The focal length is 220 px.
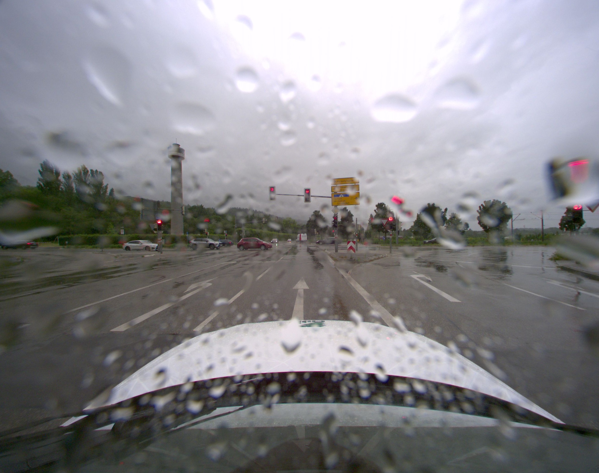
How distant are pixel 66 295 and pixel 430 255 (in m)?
20.2

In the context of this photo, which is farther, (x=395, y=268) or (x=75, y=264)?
(x=75, y=264)

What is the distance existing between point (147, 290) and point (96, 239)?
2471 inches

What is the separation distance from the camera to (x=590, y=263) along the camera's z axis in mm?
12264

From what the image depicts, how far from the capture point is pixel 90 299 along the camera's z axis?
18.3 ft

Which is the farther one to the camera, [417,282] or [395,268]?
[395,268]

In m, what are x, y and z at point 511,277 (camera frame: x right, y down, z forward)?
(7.96, 1.59, 8.58)

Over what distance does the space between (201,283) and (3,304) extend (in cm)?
447

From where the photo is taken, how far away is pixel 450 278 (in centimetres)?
823

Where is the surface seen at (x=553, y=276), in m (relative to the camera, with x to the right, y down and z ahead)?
(9.87, 1.61, 8.85)

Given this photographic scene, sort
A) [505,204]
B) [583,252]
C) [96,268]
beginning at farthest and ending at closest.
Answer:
[505,204], [583,252], [96,268]

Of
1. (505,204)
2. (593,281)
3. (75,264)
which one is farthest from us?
(505,204)

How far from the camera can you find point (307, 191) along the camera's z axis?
2124 centimetres

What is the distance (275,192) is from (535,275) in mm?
18067

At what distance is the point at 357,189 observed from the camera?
68.3 ft

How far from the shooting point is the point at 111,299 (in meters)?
5.73

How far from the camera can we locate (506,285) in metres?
7.04

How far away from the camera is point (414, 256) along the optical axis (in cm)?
1702

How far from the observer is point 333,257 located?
14.7m

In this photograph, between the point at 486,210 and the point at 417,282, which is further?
the point at 486,210

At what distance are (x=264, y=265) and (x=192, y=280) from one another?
4490 millimetres

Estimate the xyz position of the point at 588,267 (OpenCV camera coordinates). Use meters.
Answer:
(13.23, 1.48, 10.40)

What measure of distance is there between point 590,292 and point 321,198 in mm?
17147
